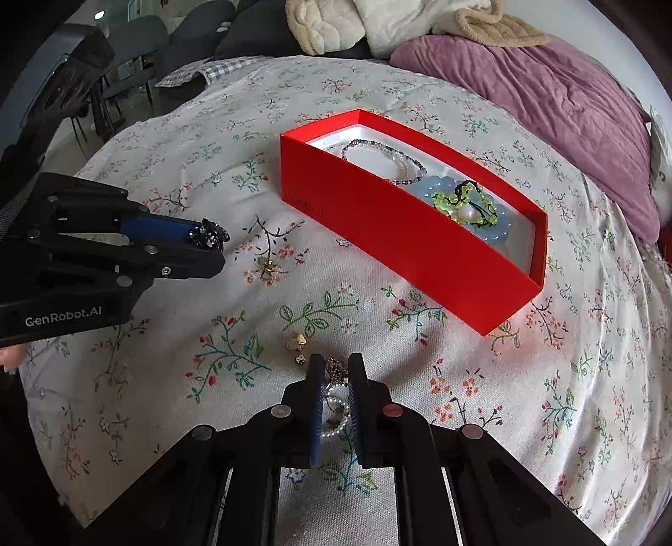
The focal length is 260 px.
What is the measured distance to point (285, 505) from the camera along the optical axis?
0.09 m

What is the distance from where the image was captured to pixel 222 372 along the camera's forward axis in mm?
122

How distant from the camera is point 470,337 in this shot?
0.14m

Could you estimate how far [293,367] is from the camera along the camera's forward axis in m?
0.13

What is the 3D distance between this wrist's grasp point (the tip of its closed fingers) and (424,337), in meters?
0.05

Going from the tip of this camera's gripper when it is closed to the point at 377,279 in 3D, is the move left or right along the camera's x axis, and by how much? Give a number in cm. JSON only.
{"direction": "right", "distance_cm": 2.3}

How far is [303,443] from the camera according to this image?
0.213ft

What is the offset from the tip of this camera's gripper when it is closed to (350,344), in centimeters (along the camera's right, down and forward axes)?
(0.6, -1.1, 0.5)

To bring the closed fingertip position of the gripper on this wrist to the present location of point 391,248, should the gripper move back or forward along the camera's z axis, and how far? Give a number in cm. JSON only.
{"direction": "forward", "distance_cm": 2.1}

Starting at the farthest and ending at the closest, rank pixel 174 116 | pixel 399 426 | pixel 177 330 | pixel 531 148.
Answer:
pixel 174 116 > pixel 531 148 > pixel 177 330 > pixel 399 426

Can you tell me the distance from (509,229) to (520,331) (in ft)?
0.23

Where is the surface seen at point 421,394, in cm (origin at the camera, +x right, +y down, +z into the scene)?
(4.3, 5.0, 12.0)

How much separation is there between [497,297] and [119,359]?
21.8 cm

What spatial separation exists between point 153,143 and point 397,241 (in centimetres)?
36.7

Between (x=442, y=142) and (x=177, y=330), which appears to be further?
(x=442, y=142)

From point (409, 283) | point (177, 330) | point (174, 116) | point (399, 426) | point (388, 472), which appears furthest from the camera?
point (174, 116)

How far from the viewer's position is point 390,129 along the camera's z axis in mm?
179

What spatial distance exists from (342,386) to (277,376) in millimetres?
33

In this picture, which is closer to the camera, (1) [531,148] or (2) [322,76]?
(1) [531,148]

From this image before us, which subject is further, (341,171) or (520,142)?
(520,142)

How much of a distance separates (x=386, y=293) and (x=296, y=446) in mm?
106

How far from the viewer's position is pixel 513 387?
0.400 ft

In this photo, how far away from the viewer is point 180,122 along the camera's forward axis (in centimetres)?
29.0

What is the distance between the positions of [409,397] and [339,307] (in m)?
0.06

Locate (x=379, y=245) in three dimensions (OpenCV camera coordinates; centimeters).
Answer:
(2.6, -3.1, 15.4)

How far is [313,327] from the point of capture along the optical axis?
140 millimetres

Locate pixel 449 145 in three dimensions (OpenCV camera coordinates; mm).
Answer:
(138, -184, 257)
